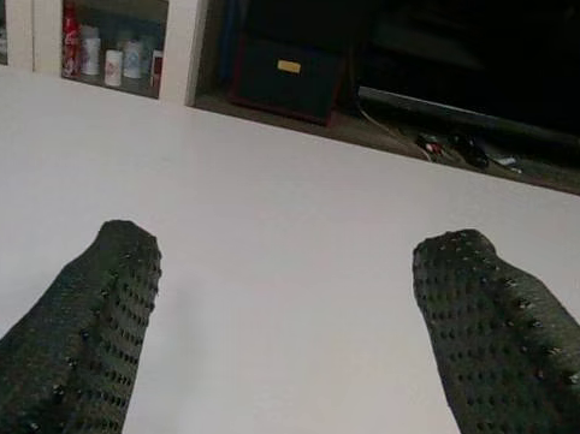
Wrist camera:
- pixel column 447, row 155 distance from lens: 112 centimetres
- pixel column 177, row 60 depth from viewpoint: 102 centimetres
- camera depth of pixel column 1, row 381: 6 centimetres
